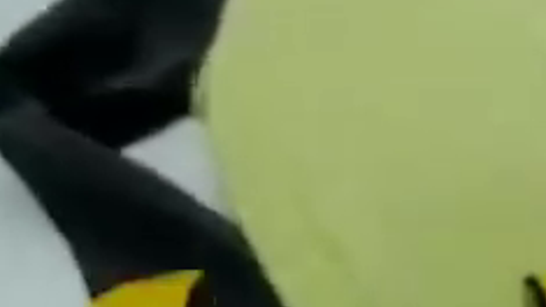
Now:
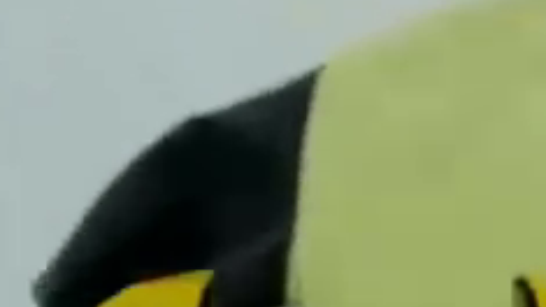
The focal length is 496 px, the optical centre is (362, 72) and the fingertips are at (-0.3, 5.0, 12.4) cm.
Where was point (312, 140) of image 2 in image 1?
out of view
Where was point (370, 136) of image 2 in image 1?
out of view
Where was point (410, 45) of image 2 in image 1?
out of view
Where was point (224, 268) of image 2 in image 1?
[143, 76]
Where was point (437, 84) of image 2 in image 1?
out of view
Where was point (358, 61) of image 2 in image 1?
out of view
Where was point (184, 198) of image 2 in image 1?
[119, 22]
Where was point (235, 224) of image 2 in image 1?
[161, 46]
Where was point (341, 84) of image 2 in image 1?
out of view
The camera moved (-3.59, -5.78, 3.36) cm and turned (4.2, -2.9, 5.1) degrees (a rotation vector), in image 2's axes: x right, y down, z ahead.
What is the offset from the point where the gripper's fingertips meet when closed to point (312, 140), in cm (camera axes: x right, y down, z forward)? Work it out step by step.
In image 1: out of view, so can't triangulate
Depth by eye ≈ 26.0 cm
Right of the camera = (x - centre x) × depth / focal length = (312 - 362) × 26.0 / 496 = -2.6 cm
Down from the camera = (y - centre y) × depth / focal length = (140 - 72) × 26.0 / 496 = 3.6 cm
From the fingertips = (right, down, depth) - fingertips = (-2.6, 3.6, 26.0) - (-0.3, 5.0, 12.4) = (-2.3, -1.4, 13.6) cm
Would closing now pinch that exact spot? no
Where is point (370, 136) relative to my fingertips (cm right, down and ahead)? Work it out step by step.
In image 1: out of view, so can't triangulate
Depth by eye ≈ 26.5 cm
Right of the camera = (x - centre x) × depth / focal length = (370 - 362) × 26.5 / 496 = 0.4 cm
Down from the camera = (y - centre y) × depth / focal length = (136 - 72) × 26.5 / 496 = 3.4 cm
From the fingertips = (right, down, depth) - fingertips = (0.4, 3.4, 26.5) - (-0.3, 5.0, 12.4) = (0.7, -1.6, 14.1) cm
Would closing now pinch that exact spot? no
